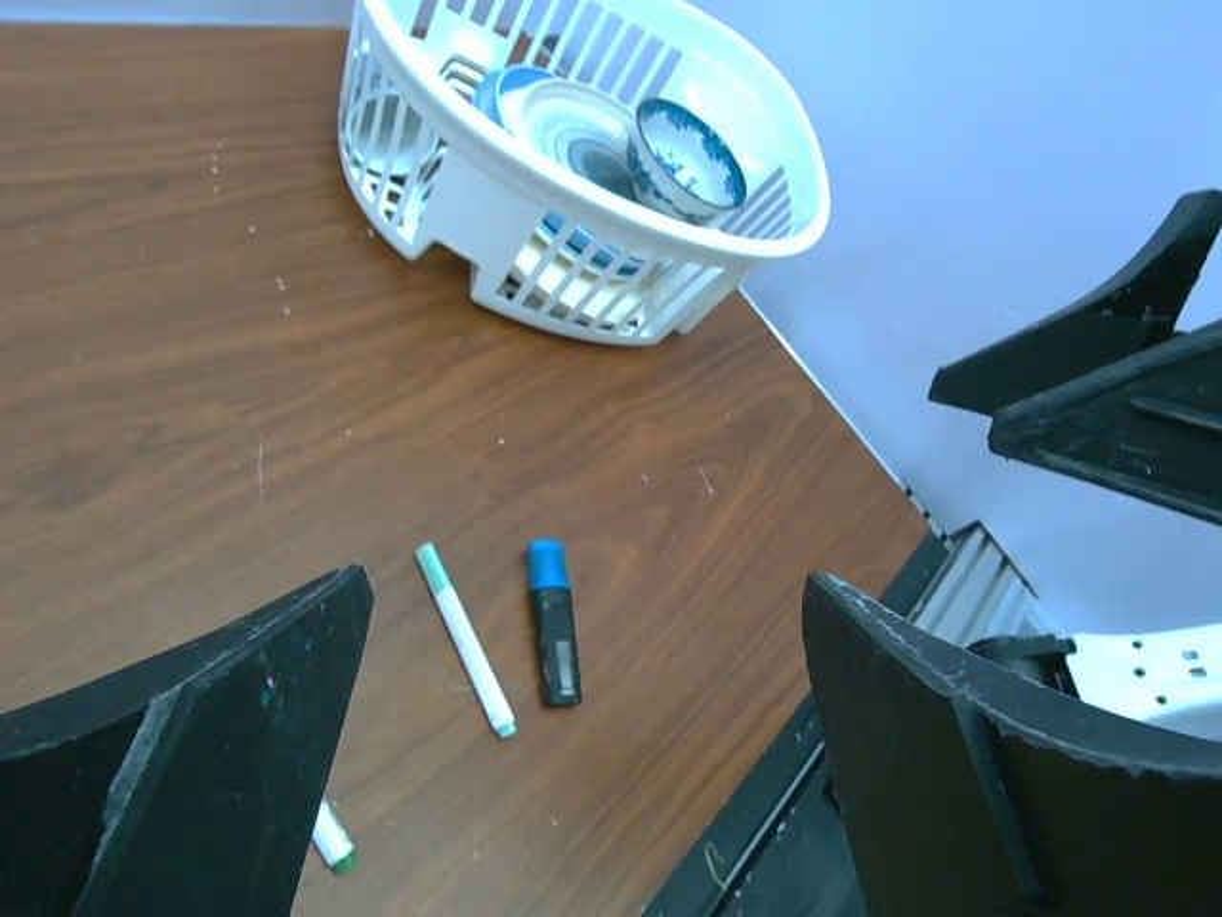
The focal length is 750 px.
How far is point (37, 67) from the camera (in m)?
0.489
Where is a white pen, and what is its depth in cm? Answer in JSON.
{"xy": [451, 610], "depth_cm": 44.2}
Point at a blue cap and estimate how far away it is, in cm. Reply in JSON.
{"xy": [545, 554], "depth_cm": 48.4}
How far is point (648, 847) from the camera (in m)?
0.440
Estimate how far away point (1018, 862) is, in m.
0.069
